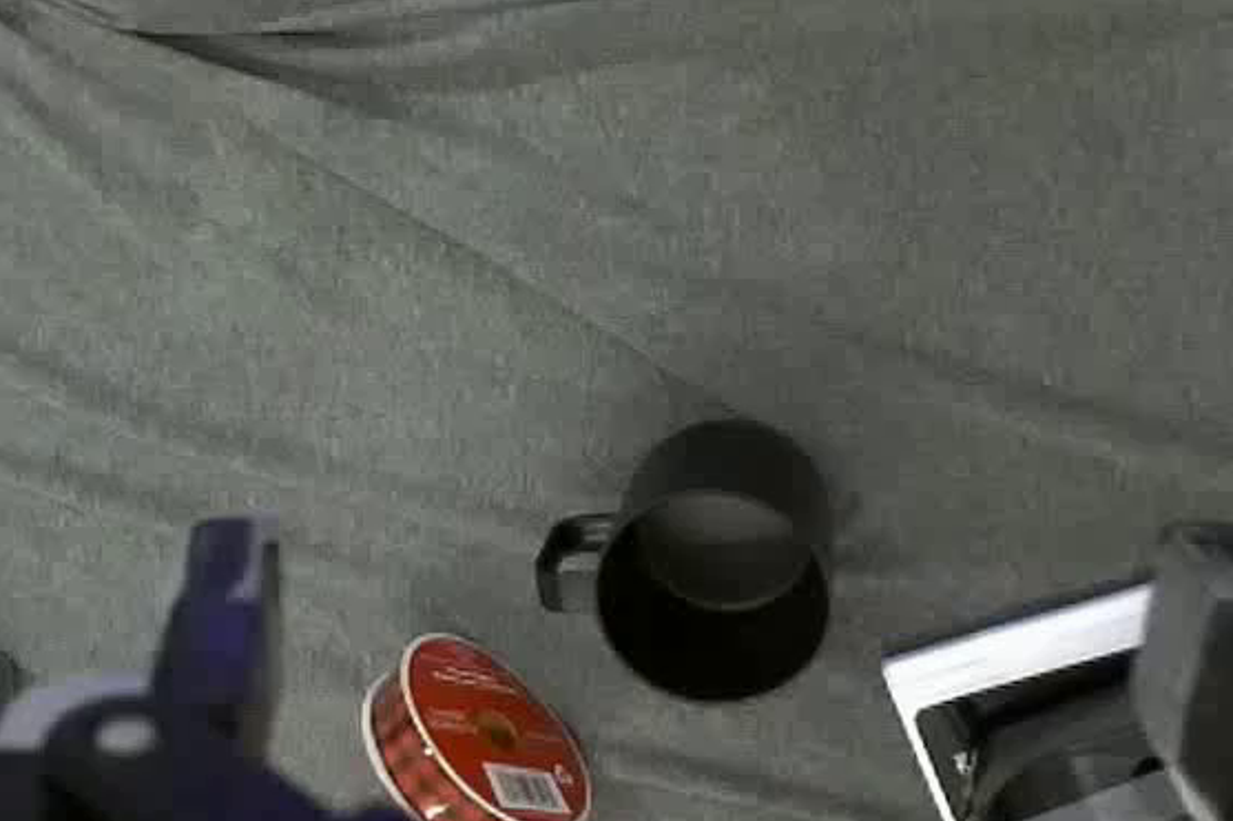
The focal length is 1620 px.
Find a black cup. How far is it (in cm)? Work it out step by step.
Pixel: (700, 583)
Opposite edges: (613, 648), (822, 484)
Size in pixels = sqrt((822 - 613)**2 + (648 - 484)**2) = 266 px
Physical size ~ 10.1 cm
Distance = focal length * physical size / size in pixels = 1620 * 10.1 / 266 = 61.5 cm
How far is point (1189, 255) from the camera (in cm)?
59.4
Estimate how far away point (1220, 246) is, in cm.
59.0
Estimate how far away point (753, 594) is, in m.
0.640
